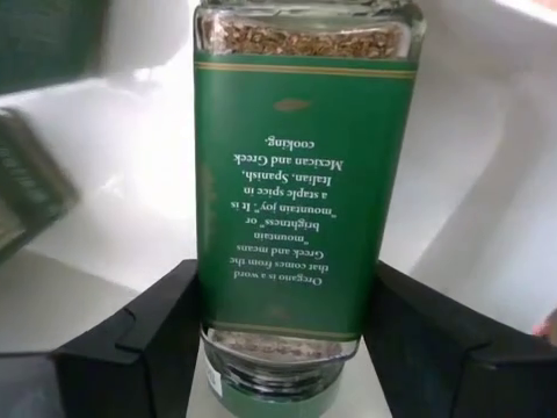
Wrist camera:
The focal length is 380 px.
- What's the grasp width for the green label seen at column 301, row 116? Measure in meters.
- 0.039 meters
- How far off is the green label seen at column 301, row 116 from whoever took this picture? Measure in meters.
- 0.068 meters
